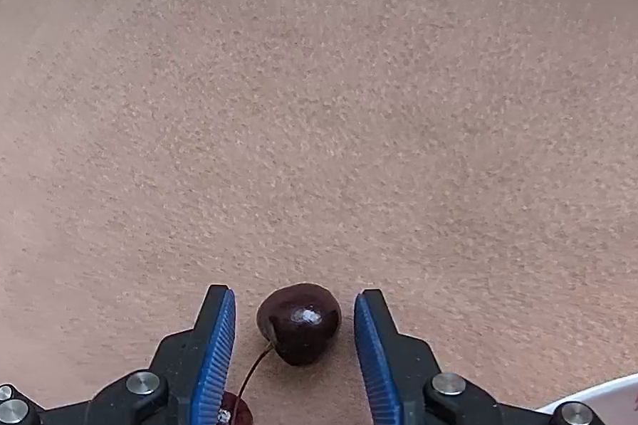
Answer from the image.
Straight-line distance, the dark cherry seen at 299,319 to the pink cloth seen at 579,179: 10 cm.
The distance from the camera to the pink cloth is 12 cm.
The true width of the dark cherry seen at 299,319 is 2 cm.
